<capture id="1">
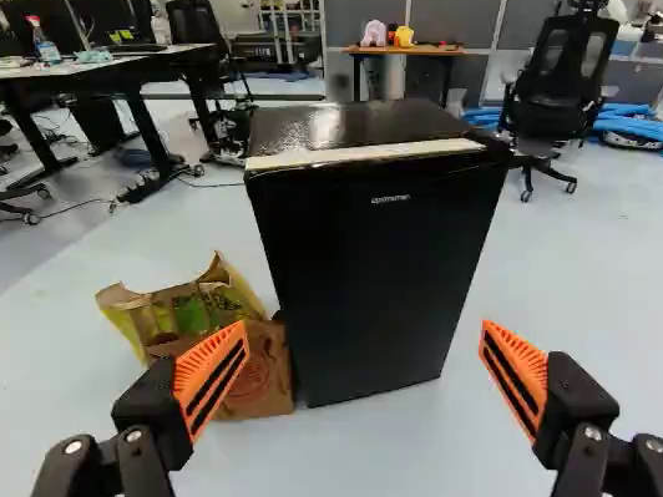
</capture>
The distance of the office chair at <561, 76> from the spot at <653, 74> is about 2.1 m.
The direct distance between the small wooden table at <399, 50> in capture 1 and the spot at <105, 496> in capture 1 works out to 2.9 m.
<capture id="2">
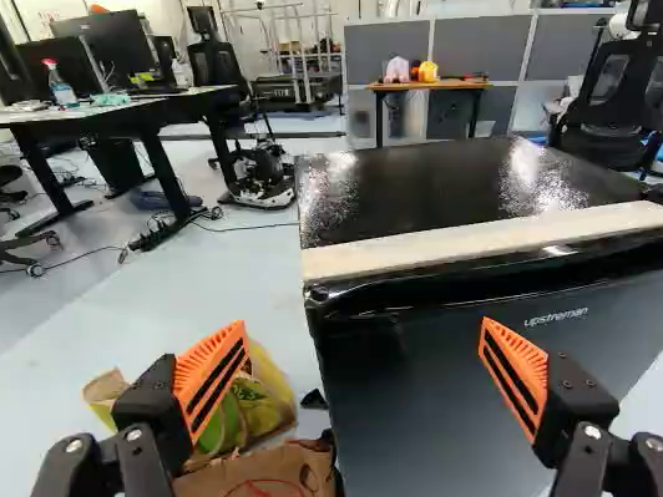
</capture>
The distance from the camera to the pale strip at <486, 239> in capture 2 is 0.3 m.
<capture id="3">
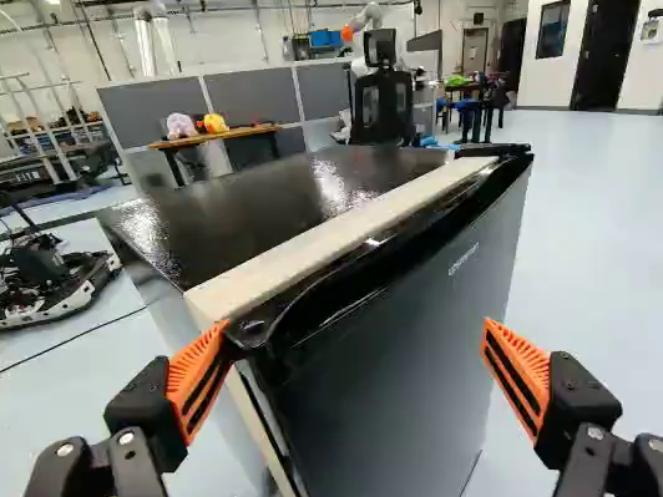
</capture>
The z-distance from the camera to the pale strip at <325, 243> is 0.2 m.
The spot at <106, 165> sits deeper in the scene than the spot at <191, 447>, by 4.0 m.
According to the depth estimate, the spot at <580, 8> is 5.0 m from the camera.
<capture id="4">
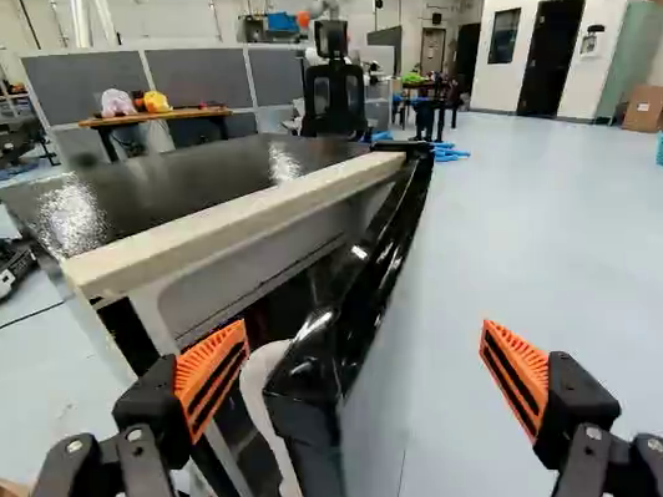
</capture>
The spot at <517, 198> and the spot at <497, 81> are 5.8 m apart.
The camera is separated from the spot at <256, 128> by 3.2 m.
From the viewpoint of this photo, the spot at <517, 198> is 2.3 m away.
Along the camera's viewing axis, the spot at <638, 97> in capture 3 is 4.5 m out.
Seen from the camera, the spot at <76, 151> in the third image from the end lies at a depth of 4.4 m.
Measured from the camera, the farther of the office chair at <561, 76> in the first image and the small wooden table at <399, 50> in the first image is the small wooden table.
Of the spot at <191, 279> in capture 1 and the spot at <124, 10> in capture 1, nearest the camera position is the spot at <191, 279> in capture 1.
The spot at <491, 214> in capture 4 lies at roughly 2.1 m from the camera.
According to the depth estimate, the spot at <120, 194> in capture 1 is 2.2 m from the camera.
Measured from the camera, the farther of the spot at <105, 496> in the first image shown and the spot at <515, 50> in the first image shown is the spot at <515, 50> in the first image shown.
